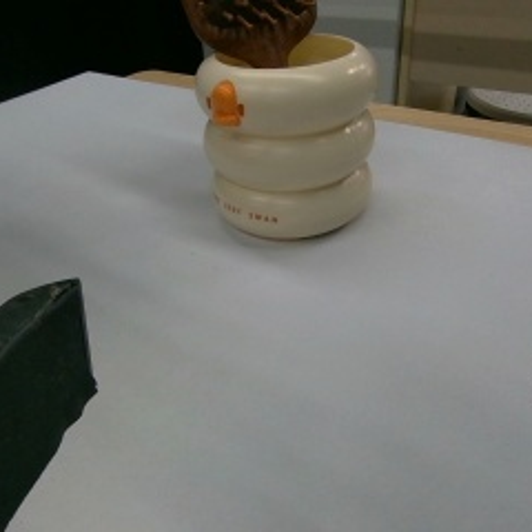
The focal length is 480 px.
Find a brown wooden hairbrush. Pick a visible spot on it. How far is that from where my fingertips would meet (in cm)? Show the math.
Where the fingertips would meet: at (307, 293), depth ≈ 11.2 cm
Brown wooden hairbrush: at (251, 29), depth ≈ 26.6 cm
Ahead = object depth − fingertip depth = 26.6 − 11.2 = 15.4 cm
Right of the fingertips ≈ -1.9 cm
Down from the fingertips ≈ -13.7 cm
Total distance = √(ahead² + right² + down²) = √(15.4² + (-1.9)² + (-13.7)²) = 20.7 cm
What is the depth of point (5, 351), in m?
0.065
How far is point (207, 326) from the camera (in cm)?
24.0
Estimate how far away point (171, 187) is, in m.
0.362
